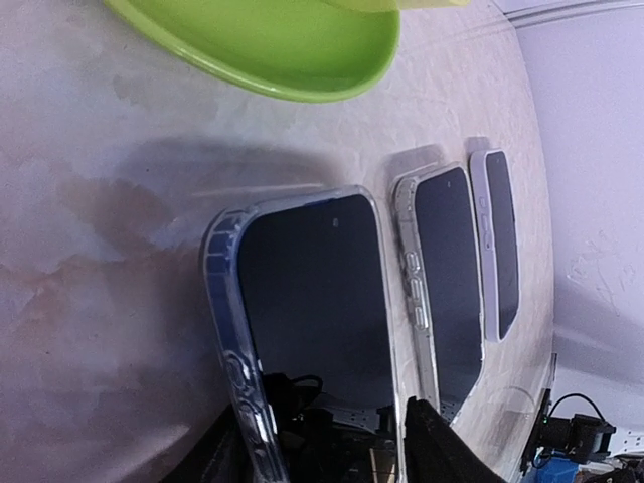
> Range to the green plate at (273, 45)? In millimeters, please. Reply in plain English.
The camera sees the green plate at (273, 45) at a depth of 103 millimeters.
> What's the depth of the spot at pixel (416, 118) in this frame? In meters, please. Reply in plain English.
The depth of the spot at pixel (416, 118) is 0.179 meters.
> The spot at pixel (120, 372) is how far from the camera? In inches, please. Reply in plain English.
Seen from the camera, the spot at pixel (120, 372) lies at a depth of 2.9 inches.
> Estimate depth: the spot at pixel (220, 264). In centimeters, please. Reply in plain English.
In this image, the depth of the spot at pixel (220, 264) is roughly 7.7 centimeters.
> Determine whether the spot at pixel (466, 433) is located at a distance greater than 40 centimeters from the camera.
no
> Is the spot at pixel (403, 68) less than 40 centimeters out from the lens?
yes
